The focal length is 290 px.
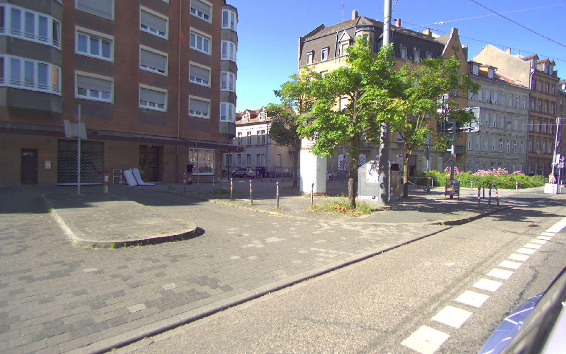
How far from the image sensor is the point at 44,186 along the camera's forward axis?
16.9 m

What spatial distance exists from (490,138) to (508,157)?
510cm

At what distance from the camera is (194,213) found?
936cm

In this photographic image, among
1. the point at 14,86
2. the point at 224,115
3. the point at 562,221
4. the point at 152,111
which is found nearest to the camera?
the point at 562,221

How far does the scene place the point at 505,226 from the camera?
27.8 ft

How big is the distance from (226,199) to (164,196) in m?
3.66

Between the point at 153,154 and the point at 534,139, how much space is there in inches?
2294

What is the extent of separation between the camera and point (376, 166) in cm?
1357

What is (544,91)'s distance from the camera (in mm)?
48900

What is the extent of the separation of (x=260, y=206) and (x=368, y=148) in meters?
26.8

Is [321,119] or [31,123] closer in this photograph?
[321,119]

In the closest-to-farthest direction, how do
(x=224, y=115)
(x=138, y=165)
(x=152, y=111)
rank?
(x=152, y=111) → (x=138, y=165) → (x=224, y=115)

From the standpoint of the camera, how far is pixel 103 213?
8077mm

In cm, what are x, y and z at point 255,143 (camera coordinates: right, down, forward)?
(-375, -454, 4618)

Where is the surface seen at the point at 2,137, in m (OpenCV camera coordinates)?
(-15.51, -1.95, 16.40)

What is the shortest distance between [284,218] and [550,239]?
6504mm

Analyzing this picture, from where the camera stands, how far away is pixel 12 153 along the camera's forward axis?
16.7 m

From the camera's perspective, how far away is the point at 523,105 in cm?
4646

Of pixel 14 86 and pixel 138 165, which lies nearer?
pixel 14 86

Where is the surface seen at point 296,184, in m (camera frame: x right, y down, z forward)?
(1.15, 0.68, 19.65)

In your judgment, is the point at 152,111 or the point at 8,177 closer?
the point at 8,177

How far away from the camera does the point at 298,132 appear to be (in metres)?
11.2

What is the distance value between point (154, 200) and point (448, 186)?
50.9 ft
